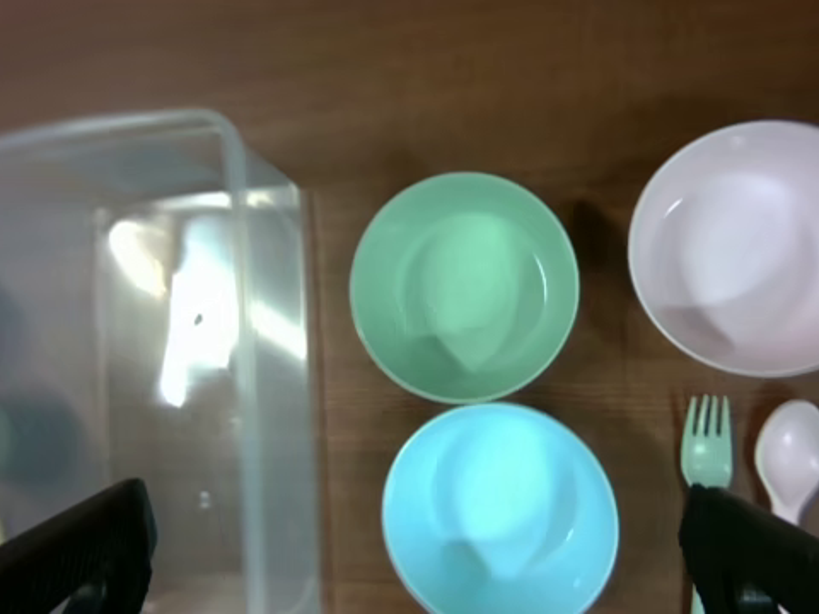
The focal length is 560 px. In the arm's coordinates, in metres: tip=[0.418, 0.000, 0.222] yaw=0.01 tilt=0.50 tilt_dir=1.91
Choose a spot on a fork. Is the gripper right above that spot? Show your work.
Fork: pixel (707, 432)
Where the gripper would land: (501, 387)
Gap right in the picture ≈ 0.108 m
Gap up in the picture ≈ -0.024 m
Picture right, in the arm's axes = (cos(yaw), sin(yaw)) = (cos(0.01), sin(0.01)) = (1.000, 0.010)
Picture up, in the arm's axes = (-sin(yaw), cos(yaw)) = (-0.010, 1.000)
Move = gap right × picture right + gap up × picture up = 0.108 × (1.000, 0.010) + (-0.024) × (-0.010, 1.000) = (0.108, -0.023) m
New position = tip + move = (0.418, 0.000) + (0.108, -0.023) = (0.526, -0.023) m
Distance to move = √(0.108² + (-0.023)²) = 0.110 m
Lined up (within 0.02 m)? 0.110 ≥ 0.02, so no
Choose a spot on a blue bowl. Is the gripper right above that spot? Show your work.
Blue bowl: pixel (499, 497)
Where the gripper would land: (501, 387)
Gap right in the picture ≈ -0.003 m
Gap up in the picture ≈ -0.065 m
Picture right, in the arm's axes = (cos(yaw), sin(yaw)) = (cos(0.01), sin(0.01)) = (1.000, 0.010)
Picture up, in the arm's axes = (-sin(yaw), cos(yaw)) = (-0.010, 1.000)
Move = gap right × picture right + gap up × picture up = -0.003 × (1.000, 0.010) + (-0.065) × (-0.010, 1.000) = (-0.002, -0.065) m
New position = tip + move = (0.418, 0.000) + (-0.002, -0.065) = (0.416, -0.065) m
Distance to move = √((-0.002)² + (-0.065)²) = 0.065 m
Lined up (within 0.02 m)? 0.065 ≥ 0.02, so no
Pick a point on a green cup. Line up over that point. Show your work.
Green cup: pixel (464, 287)
Where the gripper would land: (501, 387)
Gap right in the picture ≈ -0.022 m
Gap up in the picture ≈ 0.055 m
Picture right, in the arm's axes = (cos(yaw), sin(yaw)) = (cos(0.01), sin(0.01)) = (1.000, 0.010)
Picture up, in the arm's axes = (-sin(yaw), cos(yaw)) = (-0.010, 1.000)
Move = gap right × picture right + gap up × picture up = -0.022 × (1.000, 0.010) + 0.055 × (-0.010, 1.000) = (-0.023, 0.055) m
New position = tip + move = (0.418, 0.000) + (-0.023, 0.055) = (0.395, 0.055) m
Distance to move = √((-0.023)² + 0.055²) = 0.060 m
Lined up before moving (within 0.02 m)? 0.060 ≥ 0.02, so no
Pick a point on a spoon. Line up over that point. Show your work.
Spoon: pixel (790, 446)
Where the gripper would land: (501, 387)
Gap right in the picture ≈ 0.146 m
Gap up in the picture ≈ -0.027 m
Picture right, in the arm's axes = (cos(yaw), sin(yaw)) = (cos(0.01), sin(0.01)) = (1.000, 0.010)
Picture up, in the arm's axes = (-sin(yaw), cos(yaw)) = (-0.010, 1.000)
Move = gap right × picture right + gap up × picture up = 0.146 × (1.000, 0.010) + (-0.027) × (-0.010, 1.000) = (0.146, -0.026) m
New position = tip + move = (0.418, 0.000) + (0.146, -0.026) = (0.564, -0.026) m
Distance to move = √(0.146² + (-0.026)²) = 0.148 m
Lined up before moving (within 0.02 m)? 0.148 ≥ 0.02, so no
